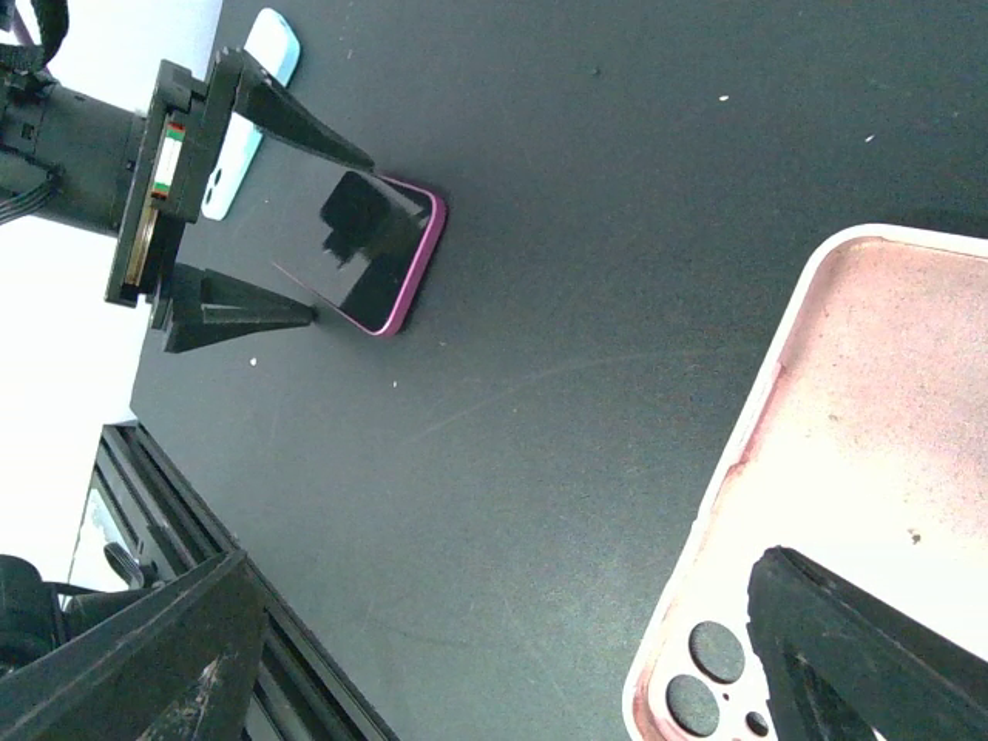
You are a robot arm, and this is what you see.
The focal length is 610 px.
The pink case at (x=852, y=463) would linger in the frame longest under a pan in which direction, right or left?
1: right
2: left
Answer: 1
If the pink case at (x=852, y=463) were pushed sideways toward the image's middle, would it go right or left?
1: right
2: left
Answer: 2
